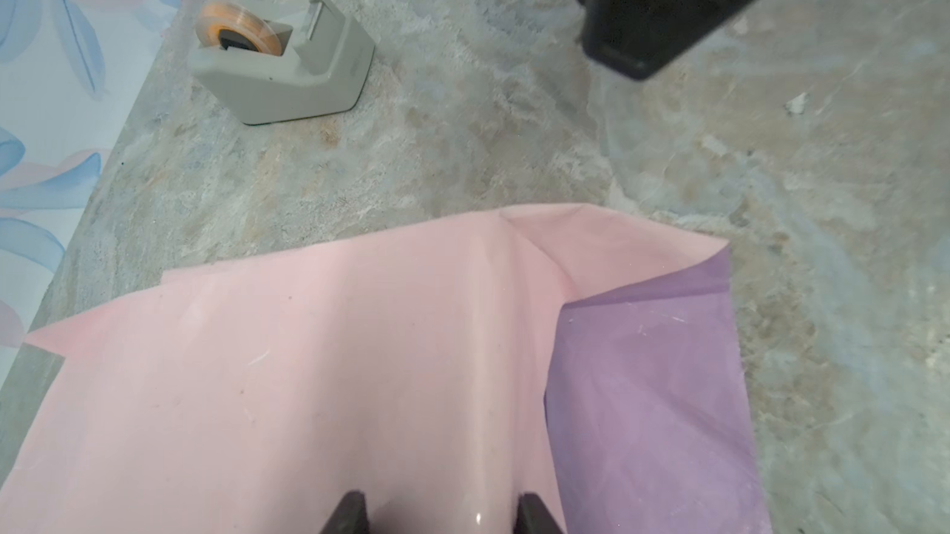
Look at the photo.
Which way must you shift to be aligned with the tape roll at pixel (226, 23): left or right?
Left

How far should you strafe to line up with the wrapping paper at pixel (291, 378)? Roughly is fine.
Left by 0.04 m

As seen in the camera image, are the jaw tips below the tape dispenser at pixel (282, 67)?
Yes

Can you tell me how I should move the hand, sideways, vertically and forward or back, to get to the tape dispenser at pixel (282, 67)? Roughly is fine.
Left by 0.10 m, then up by 0.08 m, then forward by 0.21 m

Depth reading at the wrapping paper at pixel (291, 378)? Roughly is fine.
Roughly 0.11 m

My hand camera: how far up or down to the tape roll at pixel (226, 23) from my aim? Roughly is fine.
Up by 0.10 m

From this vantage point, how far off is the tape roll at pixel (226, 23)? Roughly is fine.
Roughly 0.24 m

